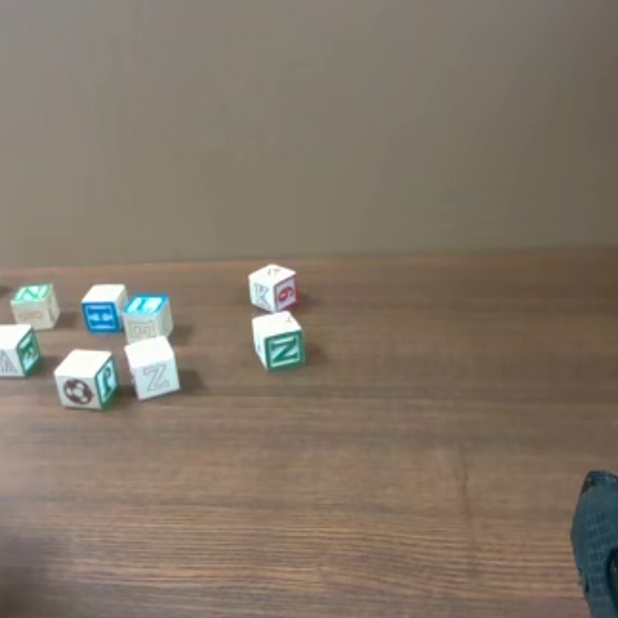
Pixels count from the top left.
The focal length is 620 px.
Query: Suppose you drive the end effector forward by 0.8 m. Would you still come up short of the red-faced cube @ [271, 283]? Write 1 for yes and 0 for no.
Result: 0
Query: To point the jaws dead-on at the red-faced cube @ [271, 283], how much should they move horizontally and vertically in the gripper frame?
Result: Left 0.007 m, down 0.153 m.
